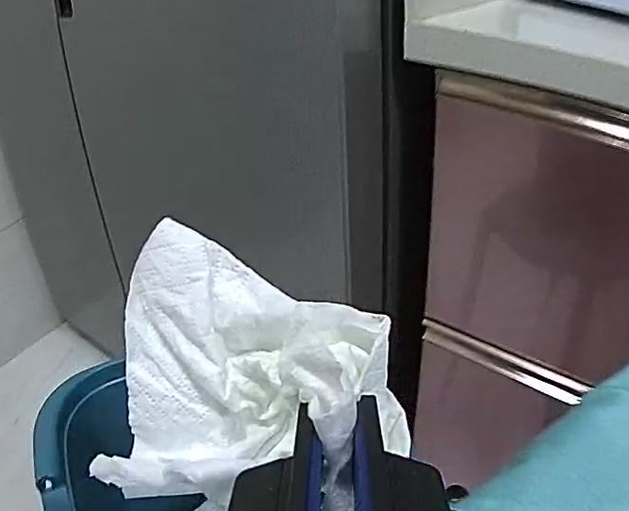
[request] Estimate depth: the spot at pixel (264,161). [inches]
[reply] Roughly 26.3 in from the viewpoint.
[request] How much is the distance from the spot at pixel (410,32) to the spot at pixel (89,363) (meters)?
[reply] approx 1.212 m
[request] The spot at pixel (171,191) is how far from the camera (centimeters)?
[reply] I'd estimate 82.2 cm.
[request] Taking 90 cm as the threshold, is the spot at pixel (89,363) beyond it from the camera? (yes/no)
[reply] yes
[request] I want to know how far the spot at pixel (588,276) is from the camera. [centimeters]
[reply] 55.7 cm or so.
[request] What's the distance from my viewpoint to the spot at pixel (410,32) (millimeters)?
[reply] The spot at pixel (410,32) sits about 558 mm away.
